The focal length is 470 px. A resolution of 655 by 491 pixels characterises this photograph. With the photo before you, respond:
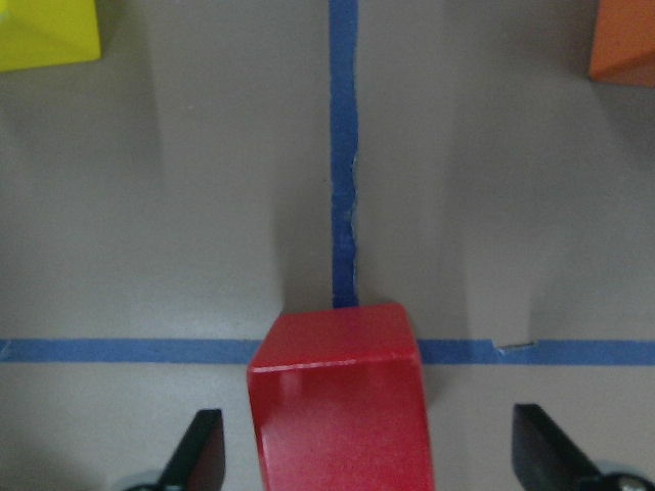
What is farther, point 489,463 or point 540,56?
point 489,463

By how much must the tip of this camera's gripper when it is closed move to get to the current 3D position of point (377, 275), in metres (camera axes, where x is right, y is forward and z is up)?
(0.005, 0.016, 0.048)

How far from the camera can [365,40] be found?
0.535 ft

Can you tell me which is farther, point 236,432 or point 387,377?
point 236,432

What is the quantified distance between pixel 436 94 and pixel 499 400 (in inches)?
4.56

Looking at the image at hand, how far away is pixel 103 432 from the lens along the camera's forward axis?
193 millimetres

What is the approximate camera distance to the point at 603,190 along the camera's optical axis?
0.165 metres

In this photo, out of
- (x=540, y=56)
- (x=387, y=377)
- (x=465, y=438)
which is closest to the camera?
(x=387, y=377)

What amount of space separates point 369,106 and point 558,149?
0.067m

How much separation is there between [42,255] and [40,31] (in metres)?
0.087

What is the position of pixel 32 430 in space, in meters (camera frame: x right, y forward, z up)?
(-0.125, 0.195, -0.078)

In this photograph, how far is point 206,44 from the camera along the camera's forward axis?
0.166 meters

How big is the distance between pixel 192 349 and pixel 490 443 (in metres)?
0.121

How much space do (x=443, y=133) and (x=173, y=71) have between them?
9.8cm

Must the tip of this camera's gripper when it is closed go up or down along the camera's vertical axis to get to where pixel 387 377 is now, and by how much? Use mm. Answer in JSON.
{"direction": "up", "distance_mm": 22}

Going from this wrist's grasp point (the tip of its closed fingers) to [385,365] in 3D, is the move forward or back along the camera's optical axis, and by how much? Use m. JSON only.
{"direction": "back", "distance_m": 0.029}

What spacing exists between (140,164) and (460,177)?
11.6 cm

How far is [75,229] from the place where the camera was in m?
0.180

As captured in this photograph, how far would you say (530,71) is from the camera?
16.1 cm

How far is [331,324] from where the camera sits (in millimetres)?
160

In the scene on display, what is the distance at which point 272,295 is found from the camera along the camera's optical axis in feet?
0.588

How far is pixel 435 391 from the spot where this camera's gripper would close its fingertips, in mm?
35

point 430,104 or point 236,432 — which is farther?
point 236,432

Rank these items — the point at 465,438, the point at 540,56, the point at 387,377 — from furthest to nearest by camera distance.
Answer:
the point at 465,438 > the point at 540,56 > the point at 387,377

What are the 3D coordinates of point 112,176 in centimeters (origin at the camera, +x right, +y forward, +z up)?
(-8.3, 17.6, 2.5)

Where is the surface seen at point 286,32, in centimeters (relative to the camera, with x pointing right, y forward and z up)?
(-1.7, 16.4, 7.3)

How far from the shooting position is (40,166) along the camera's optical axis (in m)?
0.177
